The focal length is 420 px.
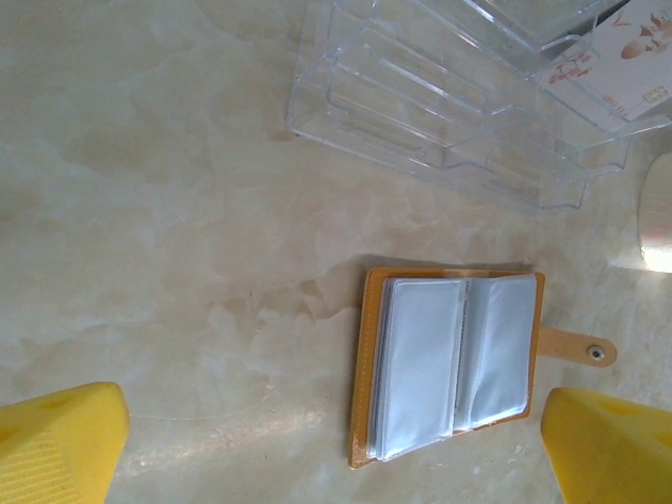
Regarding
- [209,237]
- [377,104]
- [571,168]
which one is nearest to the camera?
[209,237]

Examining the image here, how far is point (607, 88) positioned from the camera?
8.54 inches

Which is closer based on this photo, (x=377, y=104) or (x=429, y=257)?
(x=377, y=104)

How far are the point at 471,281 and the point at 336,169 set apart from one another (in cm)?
10.9

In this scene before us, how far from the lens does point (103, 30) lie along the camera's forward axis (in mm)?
144

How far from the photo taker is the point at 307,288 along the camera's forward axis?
19.7cm

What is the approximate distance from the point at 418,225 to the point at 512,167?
9.3 cm

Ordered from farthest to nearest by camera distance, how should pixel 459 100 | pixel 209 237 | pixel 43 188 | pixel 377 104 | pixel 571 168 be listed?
pixel 571 168, pixel 459 100, pixel 377 104, pixel 209 237, pixel 43 188

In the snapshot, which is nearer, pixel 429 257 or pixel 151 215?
pixel 151 215

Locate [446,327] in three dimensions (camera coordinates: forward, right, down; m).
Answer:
(0.238, 0.063, 0.043)

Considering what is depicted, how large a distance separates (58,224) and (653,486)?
0.169 metres

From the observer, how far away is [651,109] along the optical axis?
232mm

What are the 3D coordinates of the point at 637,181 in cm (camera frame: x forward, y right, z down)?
(38.3, 27.6, -6.4)

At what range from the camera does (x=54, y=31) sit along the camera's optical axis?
0.447 feet

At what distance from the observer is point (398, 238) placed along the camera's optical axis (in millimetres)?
227

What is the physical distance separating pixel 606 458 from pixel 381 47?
19.7 cm

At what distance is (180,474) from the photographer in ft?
0.558

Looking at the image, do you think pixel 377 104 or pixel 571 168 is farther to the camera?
pixel 571 168

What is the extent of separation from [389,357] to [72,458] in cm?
15.9

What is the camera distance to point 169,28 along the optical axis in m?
0.155

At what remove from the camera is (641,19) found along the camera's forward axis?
0.181m

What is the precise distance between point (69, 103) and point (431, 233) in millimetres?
181

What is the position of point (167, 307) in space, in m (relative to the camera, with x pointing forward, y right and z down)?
(0.163, -0.066, 0.022)
